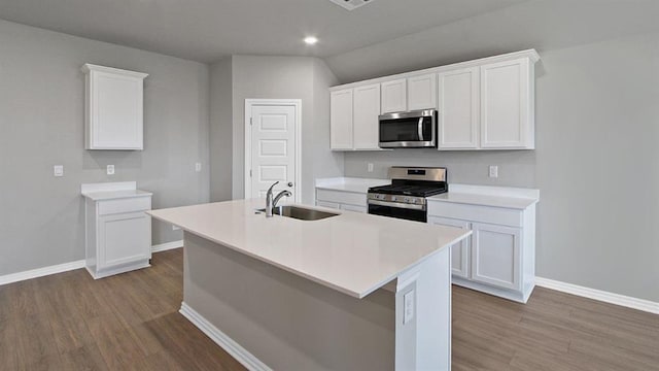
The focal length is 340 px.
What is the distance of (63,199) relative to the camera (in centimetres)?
387

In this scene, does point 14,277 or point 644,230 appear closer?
point 644,230

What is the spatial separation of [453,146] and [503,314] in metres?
1.71

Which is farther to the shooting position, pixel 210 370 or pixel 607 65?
pixel 607 65

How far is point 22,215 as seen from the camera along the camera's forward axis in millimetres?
3635

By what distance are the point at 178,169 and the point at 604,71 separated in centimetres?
493

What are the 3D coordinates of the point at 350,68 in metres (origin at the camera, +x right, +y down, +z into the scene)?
(0.29, -1.59, 4.70)

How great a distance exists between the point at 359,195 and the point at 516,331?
7.10 feet

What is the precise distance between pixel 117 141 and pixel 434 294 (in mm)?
3838

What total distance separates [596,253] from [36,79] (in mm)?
5840

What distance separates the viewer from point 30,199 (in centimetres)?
367

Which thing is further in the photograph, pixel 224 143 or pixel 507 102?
pixel 224 143

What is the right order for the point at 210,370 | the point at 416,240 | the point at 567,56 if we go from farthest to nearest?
the point at 567,56 → the point at 210,370 → the point at 416,240

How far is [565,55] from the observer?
127 inches

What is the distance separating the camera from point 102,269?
3.66 meters

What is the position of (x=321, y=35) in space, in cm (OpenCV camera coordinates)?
(-9, -168, 388)

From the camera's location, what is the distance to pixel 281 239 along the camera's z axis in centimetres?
185

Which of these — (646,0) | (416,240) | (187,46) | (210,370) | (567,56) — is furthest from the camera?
(187,46)

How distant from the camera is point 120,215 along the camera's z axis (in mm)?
3797

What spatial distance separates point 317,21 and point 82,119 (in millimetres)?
2894

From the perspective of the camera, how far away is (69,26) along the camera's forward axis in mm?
3590

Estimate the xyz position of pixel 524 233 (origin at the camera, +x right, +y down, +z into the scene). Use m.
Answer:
(1.72, 0.42, 3.04)

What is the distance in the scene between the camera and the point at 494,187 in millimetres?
3695
